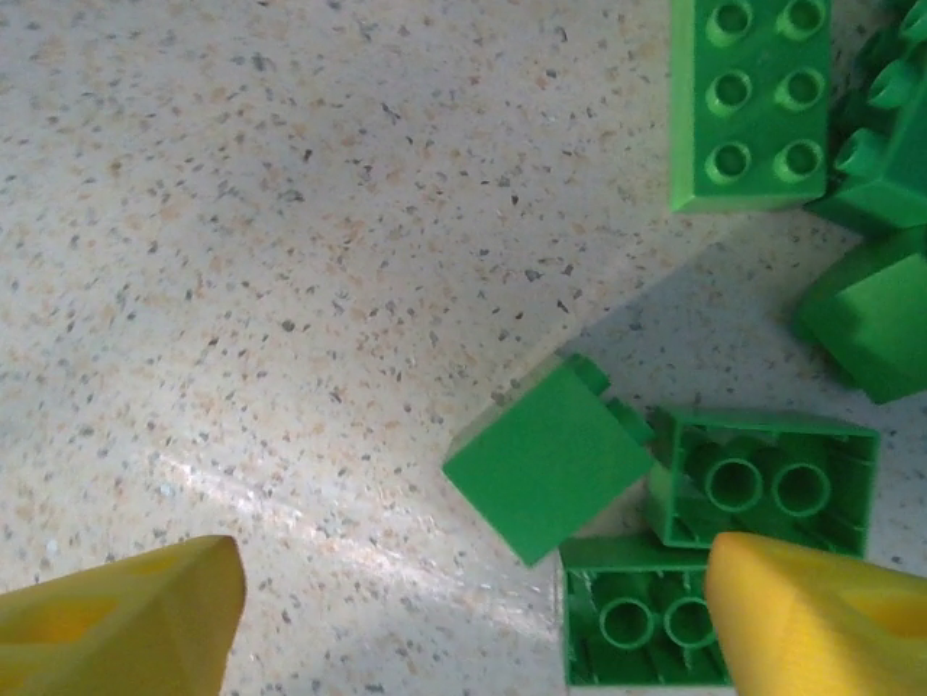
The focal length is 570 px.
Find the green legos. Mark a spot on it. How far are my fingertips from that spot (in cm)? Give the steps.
Where the fingertips would meet: pixel (474, 564), depth: about 9.3 cm
Green legos: pixel (546, 460), depth: about 12.9 cm
Forward = object depth - fingertip depth = 12.9 - 9.3 = 3.6 cm
Right of the fingertips: about 1.7 cm
Down from the fingertips: about -1.0 cm
Total distance = sqrt(forward^2 + right^2 + down^2) = sqrt(3.6^2 + 1.7^2 + (-1.0)^2) = 4.1 cm
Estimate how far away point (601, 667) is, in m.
0.143
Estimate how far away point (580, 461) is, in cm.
12.9
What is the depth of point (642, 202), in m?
0.155
